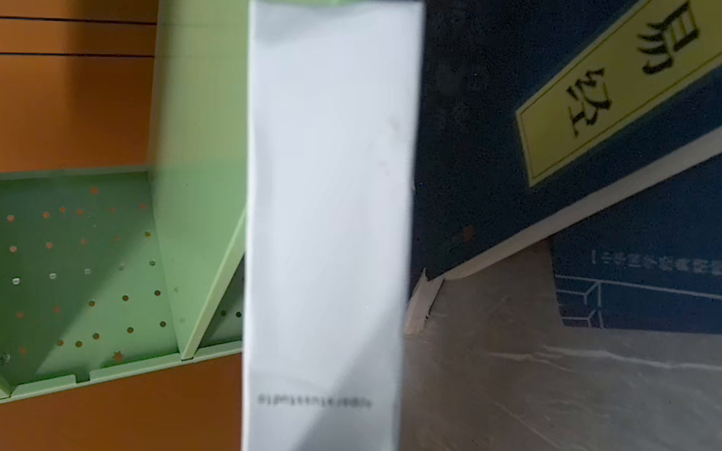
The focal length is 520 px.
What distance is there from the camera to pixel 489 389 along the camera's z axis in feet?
0.94

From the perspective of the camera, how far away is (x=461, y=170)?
0.24m

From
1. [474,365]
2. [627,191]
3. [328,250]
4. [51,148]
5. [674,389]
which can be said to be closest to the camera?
[328,250]

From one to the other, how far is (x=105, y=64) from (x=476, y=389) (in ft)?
1.62

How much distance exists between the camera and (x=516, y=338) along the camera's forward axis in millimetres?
266

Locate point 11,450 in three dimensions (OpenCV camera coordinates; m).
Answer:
(-0.439, 0.264, 0.591)

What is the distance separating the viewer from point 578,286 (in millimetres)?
211

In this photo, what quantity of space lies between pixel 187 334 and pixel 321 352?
0.37 meters

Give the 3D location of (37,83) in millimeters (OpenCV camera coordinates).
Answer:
(-349, -142, 533)

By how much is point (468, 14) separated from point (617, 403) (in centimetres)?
16.7

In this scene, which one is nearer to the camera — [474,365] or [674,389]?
[674,389]

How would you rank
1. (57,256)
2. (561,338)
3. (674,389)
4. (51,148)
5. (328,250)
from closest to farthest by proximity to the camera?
(328,250)
(674,389)
(561,338)
(57,256)
(51,148)

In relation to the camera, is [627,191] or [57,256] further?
[57,256]

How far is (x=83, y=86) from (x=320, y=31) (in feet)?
1.90

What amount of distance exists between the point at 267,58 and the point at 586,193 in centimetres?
13.5

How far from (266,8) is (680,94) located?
0.12m

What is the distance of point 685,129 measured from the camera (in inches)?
5.91

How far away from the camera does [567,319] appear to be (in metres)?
0.23

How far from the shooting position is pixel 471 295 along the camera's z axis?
0.29 m

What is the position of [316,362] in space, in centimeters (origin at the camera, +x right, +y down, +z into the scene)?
(-0.7, 2.0, 7.8)

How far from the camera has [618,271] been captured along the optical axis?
19.5 centimetres

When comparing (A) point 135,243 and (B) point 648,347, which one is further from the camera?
(A) point 135,243

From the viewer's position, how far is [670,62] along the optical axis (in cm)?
15.4
